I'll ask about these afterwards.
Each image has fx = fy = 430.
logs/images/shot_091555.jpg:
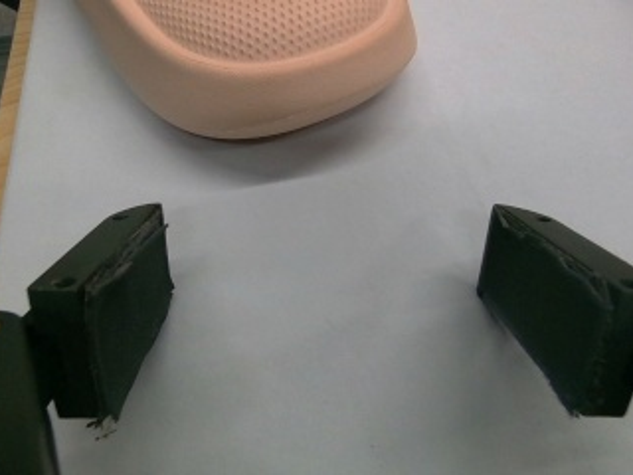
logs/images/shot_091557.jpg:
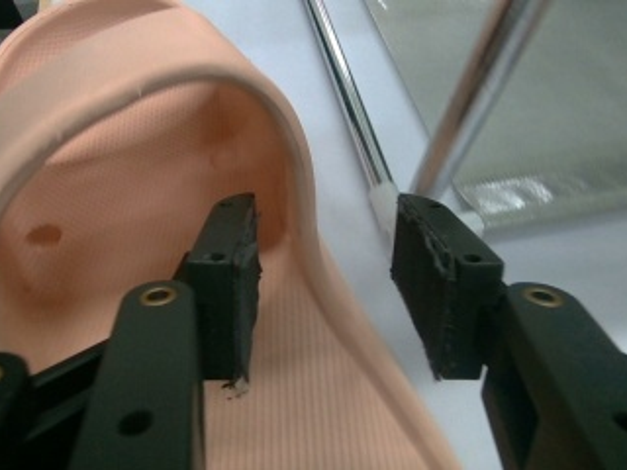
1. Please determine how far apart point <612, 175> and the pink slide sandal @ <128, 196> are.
Approximately 7.5 in.
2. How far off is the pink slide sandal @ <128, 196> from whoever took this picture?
That's 5.7 in.
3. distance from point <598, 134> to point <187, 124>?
~7.0 in
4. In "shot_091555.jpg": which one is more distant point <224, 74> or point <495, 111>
Point <495, 111>, I'd say.
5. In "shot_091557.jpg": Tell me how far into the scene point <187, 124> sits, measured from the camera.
I'd estimate 6.1 in.
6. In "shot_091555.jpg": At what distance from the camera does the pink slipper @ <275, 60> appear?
4.2 in.
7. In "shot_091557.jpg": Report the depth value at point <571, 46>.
I'd say 8.8 in.
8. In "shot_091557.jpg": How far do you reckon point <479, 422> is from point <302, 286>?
Roughly 2.7 in in a straight line.
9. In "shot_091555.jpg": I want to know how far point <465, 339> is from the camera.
Approximately 4.1 in.
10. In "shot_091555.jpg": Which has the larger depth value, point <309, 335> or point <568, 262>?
Looks like point <309, 335>.
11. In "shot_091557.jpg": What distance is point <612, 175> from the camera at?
7.0 in from the camera.
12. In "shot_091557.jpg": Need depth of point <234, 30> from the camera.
Around 8.6 in.
